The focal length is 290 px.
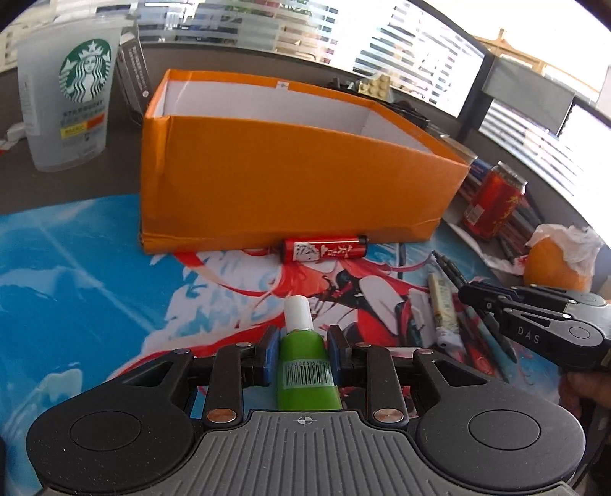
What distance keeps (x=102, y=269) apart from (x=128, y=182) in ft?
0.40

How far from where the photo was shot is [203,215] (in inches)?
7.08

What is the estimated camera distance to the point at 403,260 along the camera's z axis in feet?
0.89

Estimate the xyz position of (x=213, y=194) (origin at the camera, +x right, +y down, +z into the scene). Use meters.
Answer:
(-0.059, -0.044, 0.171)

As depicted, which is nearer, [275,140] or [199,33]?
[275,140]

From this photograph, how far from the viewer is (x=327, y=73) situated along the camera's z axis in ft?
1.41

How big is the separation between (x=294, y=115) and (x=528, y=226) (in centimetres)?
44.7

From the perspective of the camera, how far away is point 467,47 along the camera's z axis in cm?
43.9

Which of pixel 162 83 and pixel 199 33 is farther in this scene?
pixel 199 33

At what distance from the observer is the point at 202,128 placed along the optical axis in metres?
0.14

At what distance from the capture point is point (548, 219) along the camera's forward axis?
0.44 m

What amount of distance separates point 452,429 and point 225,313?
0.495 feet

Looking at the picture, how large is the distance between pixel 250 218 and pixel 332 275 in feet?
0.26

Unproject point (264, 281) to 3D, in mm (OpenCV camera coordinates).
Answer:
(-30, 13, 204)

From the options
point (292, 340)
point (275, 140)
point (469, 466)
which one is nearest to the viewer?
point (469, 466)

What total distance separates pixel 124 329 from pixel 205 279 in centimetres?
6.7

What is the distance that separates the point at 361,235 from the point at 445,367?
0.582 feet

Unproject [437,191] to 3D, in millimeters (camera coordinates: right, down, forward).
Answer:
(125, -69, 247)

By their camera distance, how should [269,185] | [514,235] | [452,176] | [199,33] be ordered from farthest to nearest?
[514,235]
[199,33]
[452,176]
[269,185]

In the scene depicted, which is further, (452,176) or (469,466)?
(452,176)

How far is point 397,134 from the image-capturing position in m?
0.33

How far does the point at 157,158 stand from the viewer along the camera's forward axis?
139mm

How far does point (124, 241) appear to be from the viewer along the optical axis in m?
0.19
